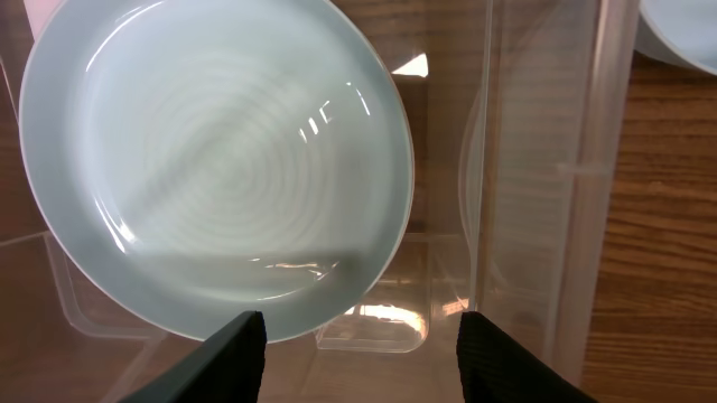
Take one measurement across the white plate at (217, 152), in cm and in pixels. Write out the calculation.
Real span ≈ 19.2 cm
Edge pixels: (27, 170), (411, 170)
Apparent span = 411 - 27 = 384 px
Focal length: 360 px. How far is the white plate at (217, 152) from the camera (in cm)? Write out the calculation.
Depth = focal length * real span / apparent span = 360 * 19.2 / 384 = 18.0 cm
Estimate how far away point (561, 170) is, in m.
0.191
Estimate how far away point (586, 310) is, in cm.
20.9
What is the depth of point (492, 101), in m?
0.186
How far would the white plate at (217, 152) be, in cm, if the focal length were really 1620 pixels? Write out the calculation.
Depth = focal length * real span / apparent span = 1620 * 19.2 / 384 = 81.0 cm
